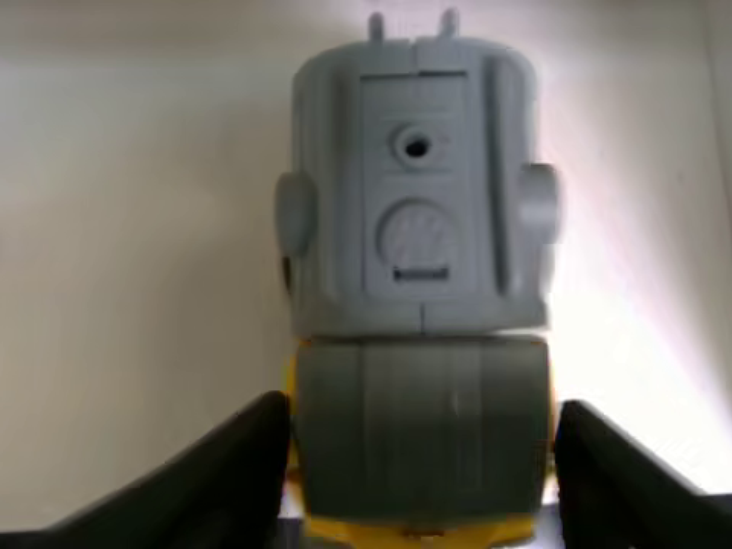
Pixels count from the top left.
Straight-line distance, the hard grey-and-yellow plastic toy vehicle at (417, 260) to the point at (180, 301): 8.8 centimetres.
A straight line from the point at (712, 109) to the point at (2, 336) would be 22.8 centimetres long.
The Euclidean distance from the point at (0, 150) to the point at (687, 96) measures 21.6 centimetres.
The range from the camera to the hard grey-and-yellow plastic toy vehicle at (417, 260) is 8.2 centimetres.
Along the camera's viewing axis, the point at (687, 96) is 15.6 centimetres out.
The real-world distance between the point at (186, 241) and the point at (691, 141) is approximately 16.2 centimetres.
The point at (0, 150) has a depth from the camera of 15.4 centimetres.
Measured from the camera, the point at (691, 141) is 15.3 centimetres away.
